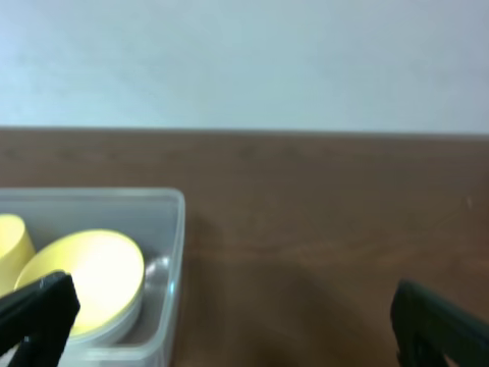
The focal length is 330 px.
How far apart are the fingertips and the container near (x=141, y=212) in centimeters? Format: JSON -> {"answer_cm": 30.1}
